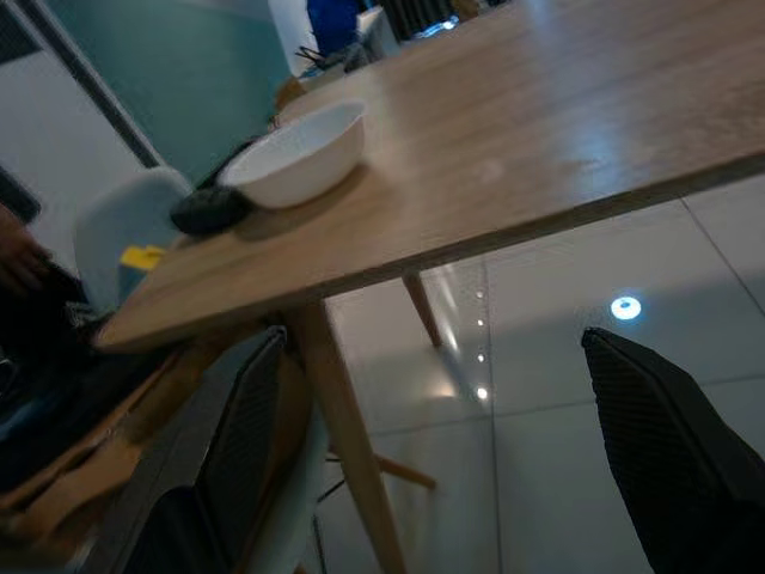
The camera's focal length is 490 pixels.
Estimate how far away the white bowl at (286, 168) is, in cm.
44.7
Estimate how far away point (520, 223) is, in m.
0.271
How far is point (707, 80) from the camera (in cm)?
29.8
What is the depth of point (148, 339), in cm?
38.1
